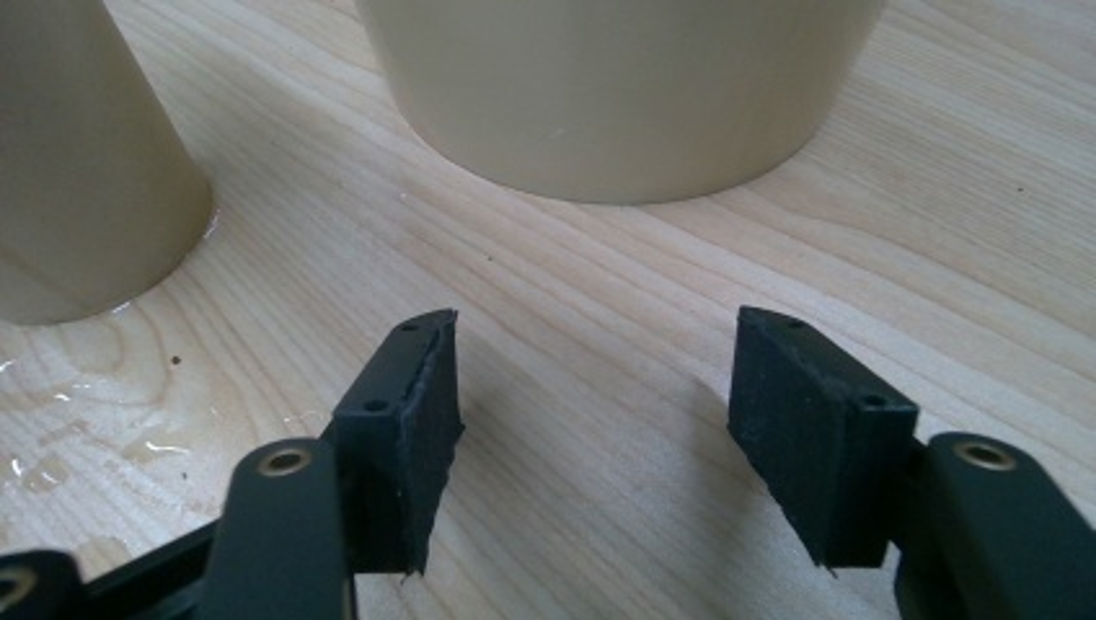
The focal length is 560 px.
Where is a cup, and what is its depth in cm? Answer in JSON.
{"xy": [595, 99], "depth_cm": 11.2}
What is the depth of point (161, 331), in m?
0.12
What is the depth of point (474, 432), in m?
0.11
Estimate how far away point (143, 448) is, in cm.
10.7
